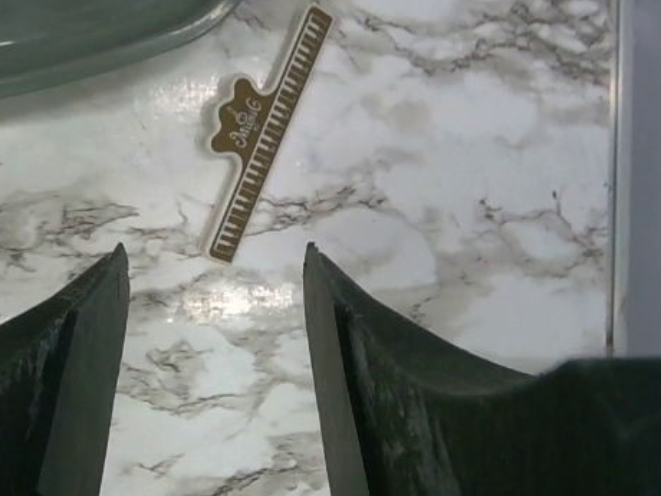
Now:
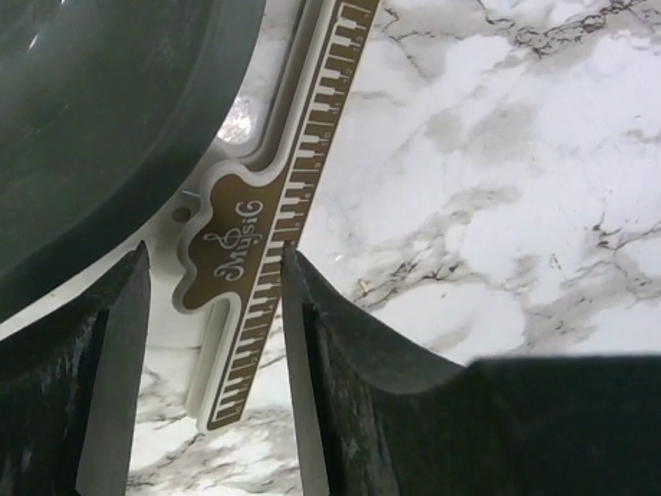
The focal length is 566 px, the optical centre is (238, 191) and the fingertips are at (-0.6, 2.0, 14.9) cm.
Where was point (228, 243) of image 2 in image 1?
[240, 120]
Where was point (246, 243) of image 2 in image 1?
[249, 126]
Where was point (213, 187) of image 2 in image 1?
[235, 82]
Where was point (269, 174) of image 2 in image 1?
[266, 91]
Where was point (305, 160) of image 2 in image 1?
[287, 92]
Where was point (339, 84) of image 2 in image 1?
[308, 56]
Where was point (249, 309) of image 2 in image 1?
[246, 174]
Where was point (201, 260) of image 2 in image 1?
[224, 122]
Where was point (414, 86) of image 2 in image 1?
[353, 75]
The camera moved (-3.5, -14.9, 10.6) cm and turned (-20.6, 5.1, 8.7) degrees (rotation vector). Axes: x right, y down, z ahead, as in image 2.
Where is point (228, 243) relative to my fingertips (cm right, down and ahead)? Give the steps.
Match in image 1: (240, 120)
Lens distortion: small
With the camera's turn undone = (240, 120) rotated by (20.6, -5.1, -8.7) degrees = (157, -102)
Disparity in y = -102 - 243 = -345 px
Pixels from centre = -102 - 191 = -293 px
Depth = (focal length · move down - pixels from centre · move ahead) / disparity = (566 · (-14.9) - (-293) · 10.6) / (-345) = (-8433.4 - (-3105.8)) / (-345) = -5327.6 / (-345) = 15.4 cm
Right of the camera = (x - centre x) · depth / focal length = (228 - 238) · 15.4 / 566 = -0.3 cm
Down from the camera = (y - centre y) · depth / focal length = (243 - 191) · 15.4 / 566 = 1.4 cm
Offset = (right, down, depth) - fingertips = (-0.3, 1.4, 15.4) - (-0.6, 2.0, 14.9) = (0.3, -0.6, 0.5) cm
Would the fingertips close on that exact spot? maybe
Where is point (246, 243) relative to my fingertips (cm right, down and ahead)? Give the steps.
Match in image 1: (249, 126)
Lens distortion: small
With the camera's turn undone = (249, 126) rotated by (20.6, -5.1, -8.7) degrees = (168, -96)
Disparity in y = -96 - 243 = -339 px
Pixels from centre = -96 - 191 = -287 px
Depth = (focal length · move down - pixels from centre · move ahead) / disparity = (566 · (-14.9) - (-287) · 10.6) / (-339) = (-8433.4 - (-3042.2)) / (-339) = -5391.2 / (-339) = 15.9 cm
Right of the camera = (x - centre x) · depth / focal length = (246 - 238) · 15.9 / 566 = 0.2 cm
Down from the camera = (y - centre y) · depth / focal length = (243 - 191) · 15.9 / 566 = 1.5 cm
Offset = (right, down, depth) - fingertips = (0.2, 1.5, 15.9) - (-0.6, 2.0, 14.9) = (0.8, -0.5, 1.0) cm
Would the fingertips close on that exact spot? maybe
